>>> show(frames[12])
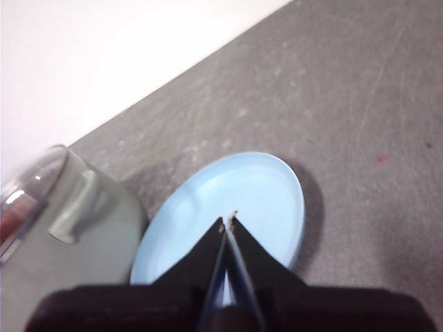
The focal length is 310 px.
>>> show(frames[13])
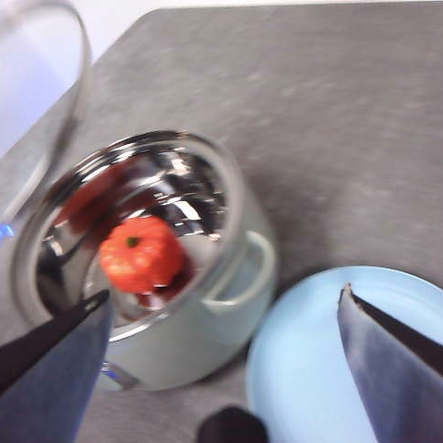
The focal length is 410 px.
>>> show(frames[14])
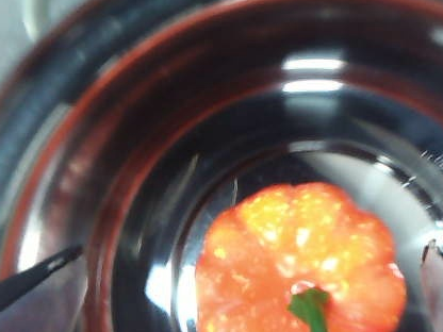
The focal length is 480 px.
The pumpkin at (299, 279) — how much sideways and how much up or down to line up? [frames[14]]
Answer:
right: 0.014 meters / down: 0.016 meters
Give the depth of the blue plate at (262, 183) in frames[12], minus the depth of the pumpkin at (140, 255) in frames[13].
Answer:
-0.054 meters
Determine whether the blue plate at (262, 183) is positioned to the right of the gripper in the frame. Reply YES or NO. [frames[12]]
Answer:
YES
